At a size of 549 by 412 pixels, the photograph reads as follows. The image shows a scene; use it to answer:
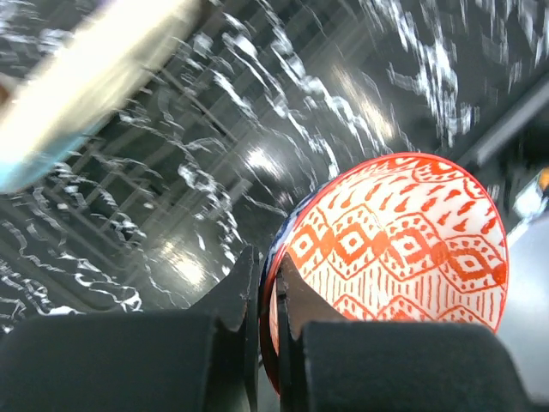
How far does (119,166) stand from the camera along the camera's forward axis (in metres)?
0.366

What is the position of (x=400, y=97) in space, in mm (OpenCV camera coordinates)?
(154, -139, 412)

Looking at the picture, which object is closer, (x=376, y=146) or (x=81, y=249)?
(x=81, y=249)

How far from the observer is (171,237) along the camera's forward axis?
1.267ft

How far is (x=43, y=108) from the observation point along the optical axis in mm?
165

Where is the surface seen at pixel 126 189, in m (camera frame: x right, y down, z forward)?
(-0.166, -0.022, 0.371)

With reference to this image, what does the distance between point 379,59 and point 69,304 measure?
1.514 feet

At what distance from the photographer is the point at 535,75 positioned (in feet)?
1.450

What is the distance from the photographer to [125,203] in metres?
0.372

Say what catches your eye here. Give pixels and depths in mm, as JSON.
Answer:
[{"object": "light-blue-and-cream plate", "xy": [95, 77], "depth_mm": 172}]

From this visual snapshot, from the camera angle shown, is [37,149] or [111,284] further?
[111,284]

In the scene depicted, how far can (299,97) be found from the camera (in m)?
0.391

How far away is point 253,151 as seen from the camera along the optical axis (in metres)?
0.390

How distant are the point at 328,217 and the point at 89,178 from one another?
1.018ft

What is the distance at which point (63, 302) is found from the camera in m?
0.374

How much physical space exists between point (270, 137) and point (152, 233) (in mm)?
175

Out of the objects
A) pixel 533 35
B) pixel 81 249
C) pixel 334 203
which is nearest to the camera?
pixel 334 203

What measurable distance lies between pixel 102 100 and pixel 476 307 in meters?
0.285
